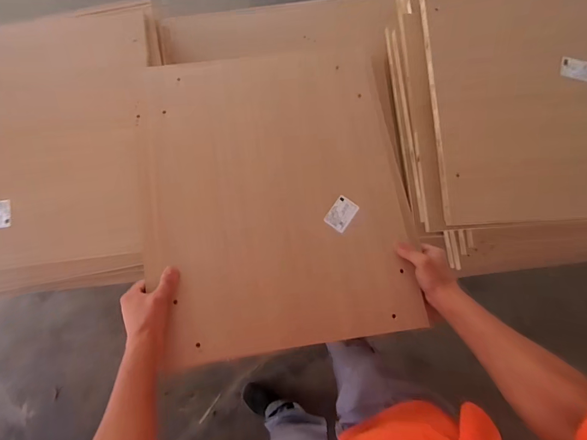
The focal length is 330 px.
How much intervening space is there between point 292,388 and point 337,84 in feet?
3.700

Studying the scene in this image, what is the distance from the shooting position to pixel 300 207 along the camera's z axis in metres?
0.577

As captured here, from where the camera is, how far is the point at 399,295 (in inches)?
22.04

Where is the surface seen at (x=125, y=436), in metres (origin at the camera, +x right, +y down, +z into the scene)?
(-0.198, 0.256, 0.377)

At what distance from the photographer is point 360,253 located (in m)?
0.574

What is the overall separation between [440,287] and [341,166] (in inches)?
10.17

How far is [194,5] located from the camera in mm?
1445

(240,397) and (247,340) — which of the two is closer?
(247,340)

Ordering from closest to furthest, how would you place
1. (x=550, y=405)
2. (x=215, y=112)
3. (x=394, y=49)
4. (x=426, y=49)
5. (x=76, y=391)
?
(x=550, y=405), (x=215, y=112), (x=426, y=49), (x=394, y=49), (x=76, y=391)

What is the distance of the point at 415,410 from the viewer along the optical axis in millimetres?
516

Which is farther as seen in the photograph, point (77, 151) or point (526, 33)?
point (77, 151)

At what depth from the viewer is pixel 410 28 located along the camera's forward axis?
69.8 cm

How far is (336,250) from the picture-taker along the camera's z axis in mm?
568

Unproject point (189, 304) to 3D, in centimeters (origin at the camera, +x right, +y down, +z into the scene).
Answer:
(-16.8, 13.7, 52.1)

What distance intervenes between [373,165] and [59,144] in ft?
2.662

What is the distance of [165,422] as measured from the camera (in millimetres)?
1258

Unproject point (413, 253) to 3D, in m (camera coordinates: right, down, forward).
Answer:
(0.191, 0.054, 0.546)

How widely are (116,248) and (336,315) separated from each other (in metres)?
0.787

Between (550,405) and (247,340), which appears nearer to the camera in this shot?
(550,405)

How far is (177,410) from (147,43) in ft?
4.232

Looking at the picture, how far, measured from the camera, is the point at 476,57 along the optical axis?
80.0 cm

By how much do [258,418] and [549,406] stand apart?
3.636 feet

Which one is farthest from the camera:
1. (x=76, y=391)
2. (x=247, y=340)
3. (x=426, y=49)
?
(x=76, y=391)
